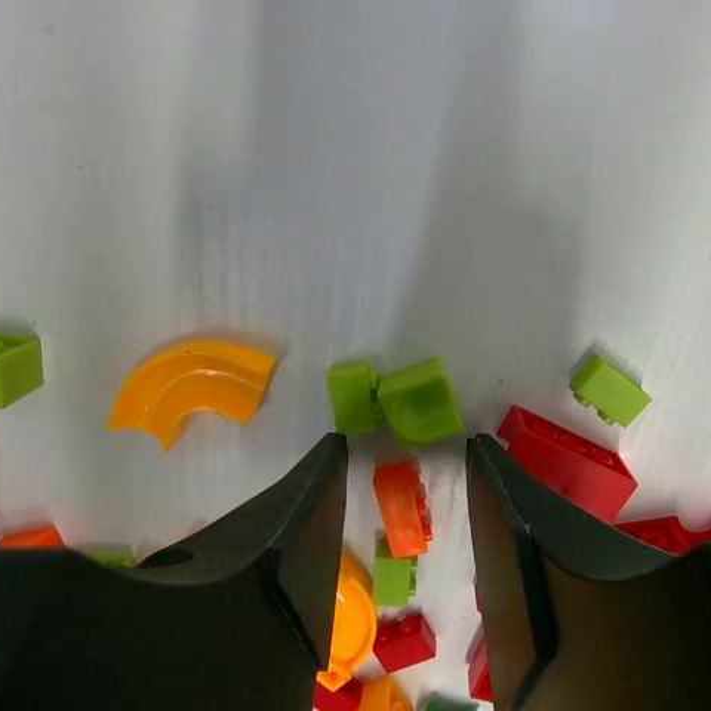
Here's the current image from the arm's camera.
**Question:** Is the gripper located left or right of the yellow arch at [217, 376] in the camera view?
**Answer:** Right.

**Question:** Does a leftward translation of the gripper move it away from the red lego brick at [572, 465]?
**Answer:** Yes.

